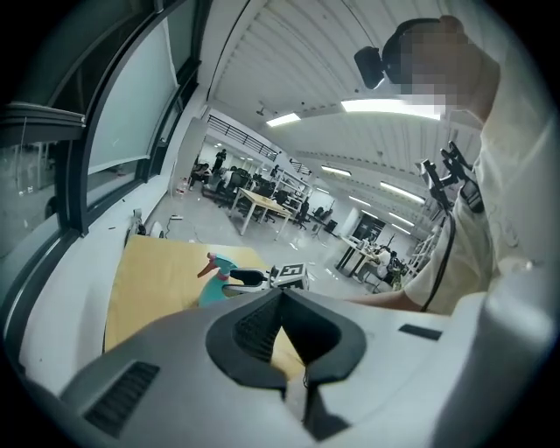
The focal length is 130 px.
- Looking at this photo, what's the depth of the bottle at (215, 284)? (in m)
- 0.3m.
- Which has the larger distance to the camera, point (388, 166) or point (341, 151)?
- Point (341, 151).
- Q: distance between the bottle at (215, 284) and point (341, 151)? (in m)
- 4.1m.
- depth of point (268, 203)
(in m)
- 2.6m.
- I need to know which is nearer the camera, point (224, 190) or point (177, 303).
- Point (177, 303).
- How far would I have to move to get from point (224, 190) to point (268, 203) in a straight line? (in m)
- 1.7m.
- Check: point (305, 255) nearer than 1.8m to camera? Reply YES or NO.
- NO.
- What's the z-distance of point (387, 179) from the camera? (in m)
- 2.9m.
